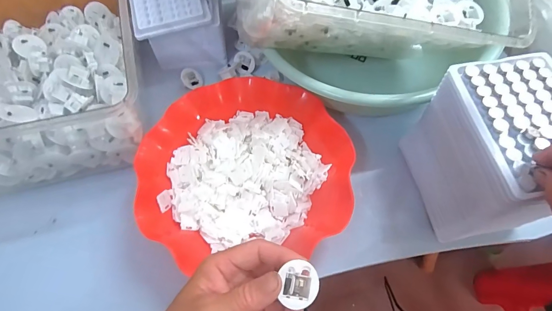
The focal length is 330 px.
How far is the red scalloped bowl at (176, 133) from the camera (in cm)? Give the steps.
Edges: (133, 165), (354, 165)
True span ≈ 25.4 cm
Span in pixels = 354 - 133 = 221 px
Depth = focal length × true span / span in pixels = 330 × 25.4 / 221 = 37.9 cm
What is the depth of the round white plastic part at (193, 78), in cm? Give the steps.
Edges: (180, 78), (202, 78)
True span ≈ 3.2 cm
Span in pixels = 202 - 180 = 22 px
Depth = focal length × true span / span in pixels = 330 × 3.2 / 22 = 48.0 cm
